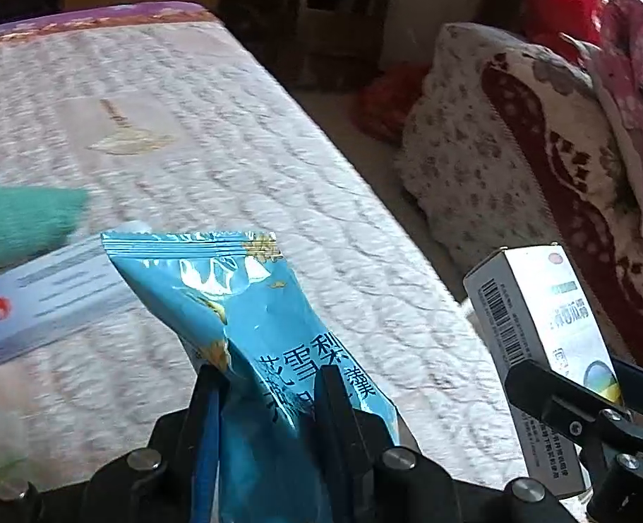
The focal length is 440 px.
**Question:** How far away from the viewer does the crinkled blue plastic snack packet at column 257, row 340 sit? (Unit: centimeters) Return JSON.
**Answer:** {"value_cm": 11.8}

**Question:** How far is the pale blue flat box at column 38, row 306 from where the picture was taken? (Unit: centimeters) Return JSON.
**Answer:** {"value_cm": 19.3}

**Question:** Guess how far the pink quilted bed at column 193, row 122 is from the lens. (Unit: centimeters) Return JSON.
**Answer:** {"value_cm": 37.2}

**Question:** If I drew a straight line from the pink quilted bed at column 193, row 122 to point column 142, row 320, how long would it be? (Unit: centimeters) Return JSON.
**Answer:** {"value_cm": 21.7}

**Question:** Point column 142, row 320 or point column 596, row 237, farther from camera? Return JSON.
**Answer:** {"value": "point column 596, row 237"}

